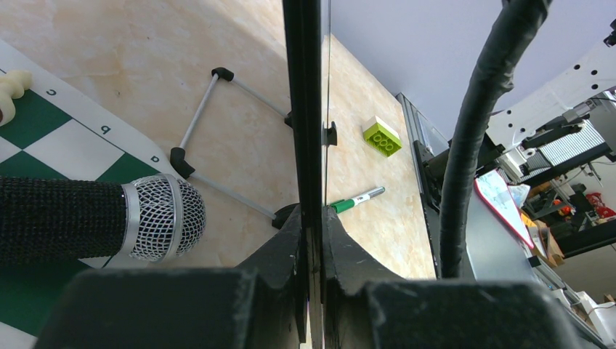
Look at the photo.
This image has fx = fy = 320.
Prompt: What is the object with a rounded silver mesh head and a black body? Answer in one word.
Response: Microphone

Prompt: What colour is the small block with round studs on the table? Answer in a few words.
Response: Yellow-green

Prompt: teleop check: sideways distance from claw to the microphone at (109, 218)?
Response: Left: 4 inches.

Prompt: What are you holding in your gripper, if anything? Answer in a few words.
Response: Nothing

